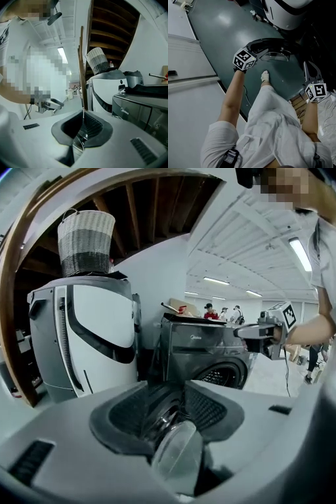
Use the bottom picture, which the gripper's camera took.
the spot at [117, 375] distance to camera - 51 cm
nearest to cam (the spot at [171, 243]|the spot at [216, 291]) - the spot at [171, 243]
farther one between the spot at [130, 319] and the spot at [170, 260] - the spot at [170, 260]
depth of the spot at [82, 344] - 39 cm
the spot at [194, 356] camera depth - 43 cm
